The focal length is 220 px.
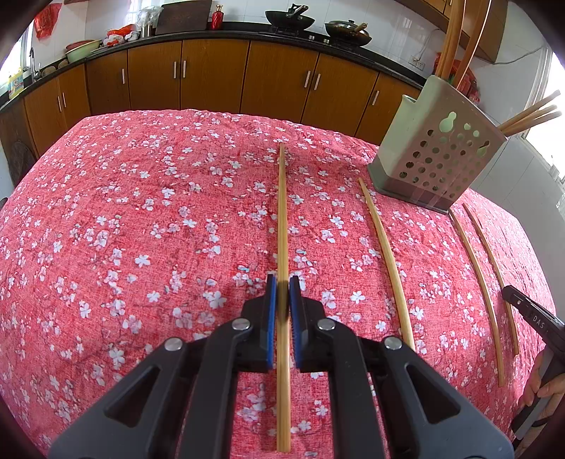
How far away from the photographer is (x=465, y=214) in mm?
264

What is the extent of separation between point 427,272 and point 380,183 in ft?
0.363

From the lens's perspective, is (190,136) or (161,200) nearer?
(161,200)

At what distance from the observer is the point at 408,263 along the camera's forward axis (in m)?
0.169

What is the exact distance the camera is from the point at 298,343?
73 mm

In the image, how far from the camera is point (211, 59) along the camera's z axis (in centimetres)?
88.6

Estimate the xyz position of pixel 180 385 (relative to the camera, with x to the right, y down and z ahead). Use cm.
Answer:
(-3.3, 5.1, 5.2)

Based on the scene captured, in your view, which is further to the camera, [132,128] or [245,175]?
[132,128]

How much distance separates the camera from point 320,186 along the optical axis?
8.20 inches

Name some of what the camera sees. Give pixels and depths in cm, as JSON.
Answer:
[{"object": "bamboo chopstick", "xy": [281, 208], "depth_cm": 17.3}, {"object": "red floral tablecloth", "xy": [141, 219], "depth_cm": 14.2}, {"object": "grey perforated utensil holder", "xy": [433, 155], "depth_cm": 17.9}]

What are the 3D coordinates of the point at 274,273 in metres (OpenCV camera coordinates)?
(-0.005, 0.028, 0.140)

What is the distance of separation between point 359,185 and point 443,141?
110 mm

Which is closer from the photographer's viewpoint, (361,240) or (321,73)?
(361,240)

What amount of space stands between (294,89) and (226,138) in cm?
112.3

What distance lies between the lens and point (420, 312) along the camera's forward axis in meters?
0.139

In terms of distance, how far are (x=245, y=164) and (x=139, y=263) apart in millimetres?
136

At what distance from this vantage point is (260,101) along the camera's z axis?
113.3cm

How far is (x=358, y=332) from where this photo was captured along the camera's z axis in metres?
0.123
